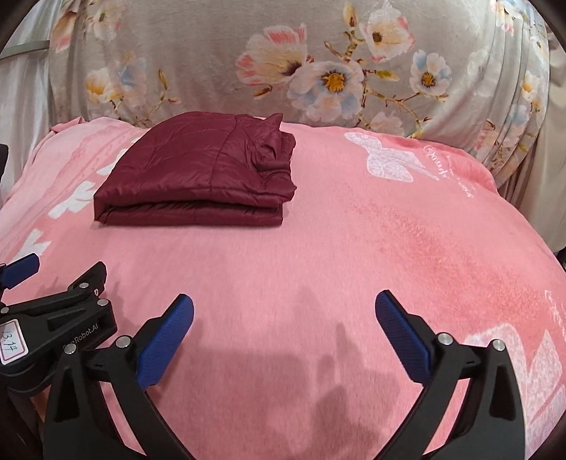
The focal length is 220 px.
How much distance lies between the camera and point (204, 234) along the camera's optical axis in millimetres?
227

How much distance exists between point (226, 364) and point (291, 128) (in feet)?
1.767

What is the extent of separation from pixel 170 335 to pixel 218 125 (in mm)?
291

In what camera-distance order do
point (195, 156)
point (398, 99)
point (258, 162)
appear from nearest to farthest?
point (195, 156) → point (258, 162) → point (398, 99)

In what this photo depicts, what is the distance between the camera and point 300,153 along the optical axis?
42.0cm

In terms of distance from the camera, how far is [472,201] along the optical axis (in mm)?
375

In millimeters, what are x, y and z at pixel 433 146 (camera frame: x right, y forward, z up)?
(496, 573, 274)

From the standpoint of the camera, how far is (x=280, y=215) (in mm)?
244

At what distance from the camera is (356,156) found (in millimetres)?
448

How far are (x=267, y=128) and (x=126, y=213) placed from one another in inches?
8.71

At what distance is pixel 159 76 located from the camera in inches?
17.21

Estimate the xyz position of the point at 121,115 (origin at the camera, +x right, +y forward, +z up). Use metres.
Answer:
(-0.529, 0.511, 0.373)

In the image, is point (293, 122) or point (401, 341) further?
point (293, 122)

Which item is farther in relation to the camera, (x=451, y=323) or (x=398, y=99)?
(x=398, y=99)

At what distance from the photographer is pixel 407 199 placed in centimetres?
33.0

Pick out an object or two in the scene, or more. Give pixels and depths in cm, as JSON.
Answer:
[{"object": "pink blanket", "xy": [355, 246], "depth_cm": 22.9}, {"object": "grey floral blanket", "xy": [319, 65], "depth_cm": 45.5}]

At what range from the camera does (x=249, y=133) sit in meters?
0.284

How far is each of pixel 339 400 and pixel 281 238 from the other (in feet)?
0.534
